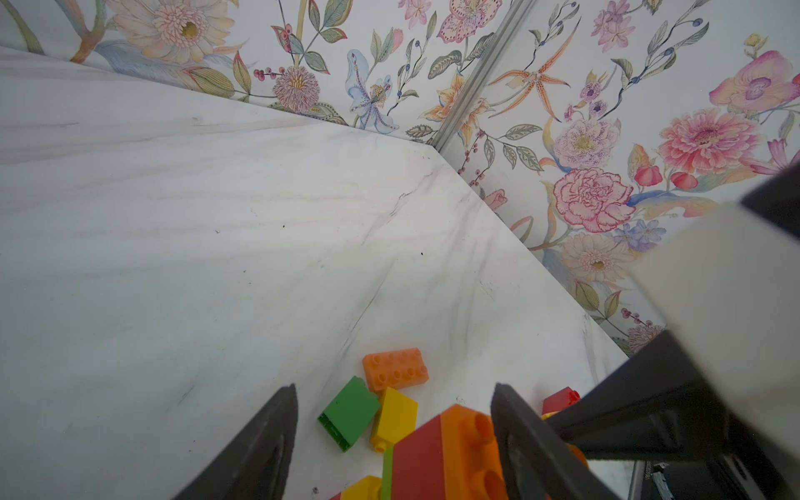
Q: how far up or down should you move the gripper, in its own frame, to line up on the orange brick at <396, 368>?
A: 13.0 cm down
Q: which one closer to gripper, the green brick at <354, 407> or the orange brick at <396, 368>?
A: green brick
